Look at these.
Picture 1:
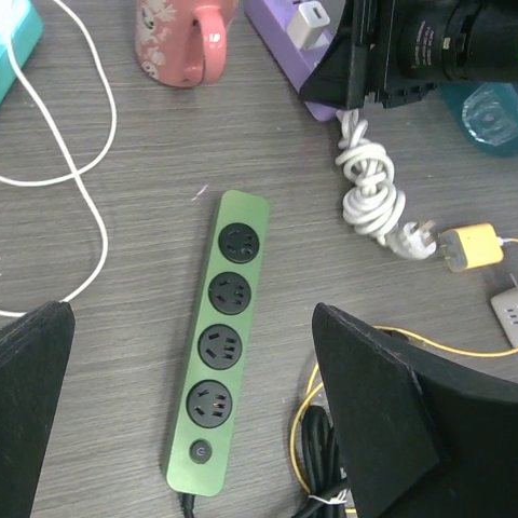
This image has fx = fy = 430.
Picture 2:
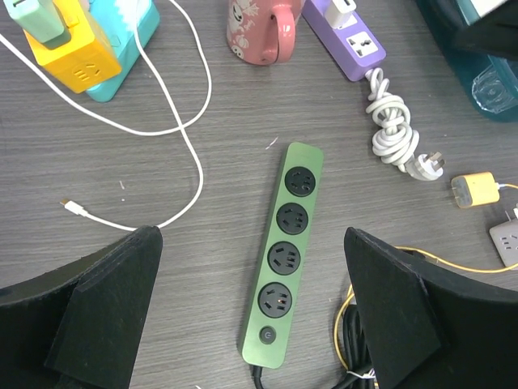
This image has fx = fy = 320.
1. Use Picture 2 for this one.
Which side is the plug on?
right
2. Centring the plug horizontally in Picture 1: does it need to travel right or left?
left
